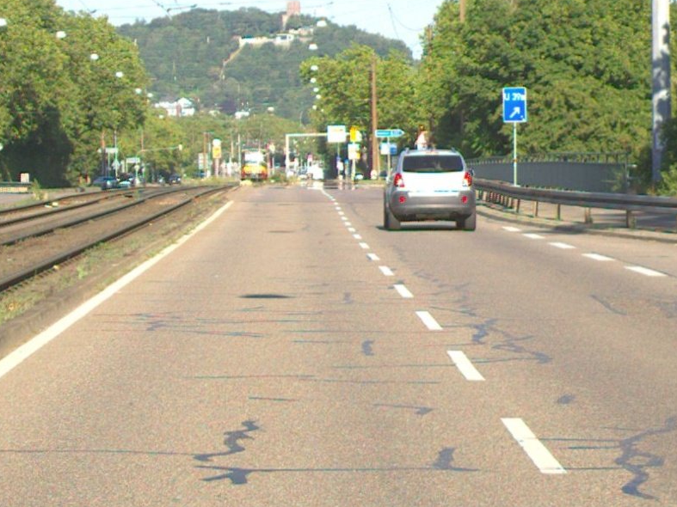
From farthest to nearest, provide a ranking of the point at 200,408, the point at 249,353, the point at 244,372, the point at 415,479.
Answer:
1. the point at 249,353
2. the point at 244,372
3. the point at 200,408
4. the point at 415,479

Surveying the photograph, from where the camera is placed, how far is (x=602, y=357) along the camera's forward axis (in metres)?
22.5

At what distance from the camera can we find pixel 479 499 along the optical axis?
13203 millimetres

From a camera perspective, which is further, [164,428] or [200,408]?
[200,408]

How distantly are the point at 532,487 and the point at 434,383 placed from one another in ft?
19.8

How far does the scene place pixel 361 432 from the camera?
1627 cm

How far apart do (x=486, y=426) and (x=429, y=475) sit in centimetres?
247

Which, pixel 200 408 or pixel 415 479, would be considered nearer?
pixel 415 479

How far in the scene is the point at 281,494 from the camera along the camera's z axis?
1323 centimetres

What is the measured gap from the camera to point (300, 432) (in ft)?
53.4

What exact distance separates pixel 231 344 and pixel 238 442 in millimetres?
7916

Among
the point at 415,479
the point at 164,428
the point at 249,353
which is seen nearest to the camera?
the point at 415,479

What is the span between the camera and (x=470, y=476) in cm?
1419

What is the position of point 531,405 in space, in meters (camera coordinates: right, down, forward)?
(1.19, 0.93, 18.15)

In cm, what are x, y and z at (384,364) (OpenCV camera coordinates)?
(33, 80, 2144)

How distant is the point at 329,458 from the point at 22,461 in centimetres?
155

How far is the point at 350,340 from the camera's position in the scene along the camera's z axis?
2425 cm

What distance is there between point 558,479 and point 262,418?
133 inches

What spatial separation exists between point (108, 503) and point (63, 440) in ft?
9.46

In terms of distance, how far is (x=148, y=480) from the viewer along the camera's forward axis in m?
13.8

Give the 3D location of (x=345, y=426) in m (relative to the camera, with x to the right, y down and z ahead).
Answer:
(0.04, 0.97, 16.57)

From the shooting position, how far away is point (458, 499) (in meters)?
13.2

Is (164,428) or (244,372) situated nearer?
(164,428)
